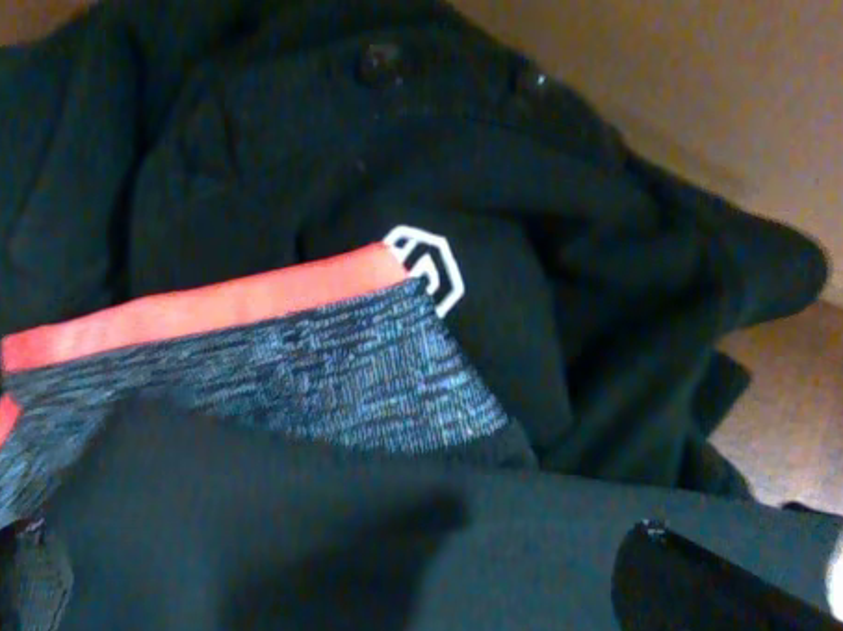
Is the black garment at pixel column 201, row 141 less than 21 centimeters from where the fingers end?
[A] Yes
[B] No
A
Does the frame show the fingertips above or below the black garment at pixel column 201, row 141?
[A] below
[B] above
A
